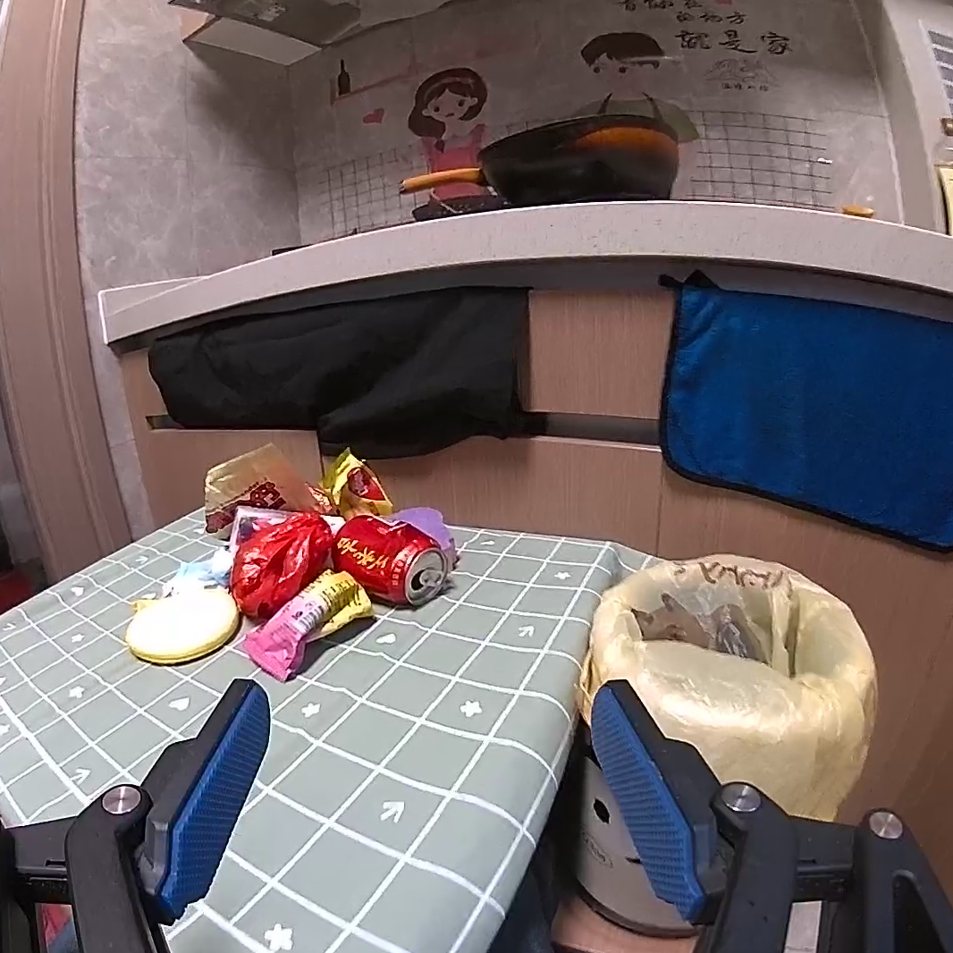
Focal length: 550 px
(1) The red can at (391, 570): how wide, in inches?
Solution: 2.7 inches.
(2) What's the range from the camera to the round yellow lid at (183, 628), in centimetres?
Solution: 43.7 centimetres.
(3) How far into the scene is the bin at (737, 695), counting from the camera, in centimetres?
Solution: 29.0 centimetres.
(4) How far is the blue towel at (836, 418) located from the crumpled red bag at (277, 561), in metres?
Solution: 0.512 metres.
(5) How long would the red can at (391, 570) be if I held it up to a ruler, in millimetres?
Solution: 110 millimetres.
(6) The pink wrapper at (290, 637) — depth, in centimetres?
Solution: 39.6 centimetres.
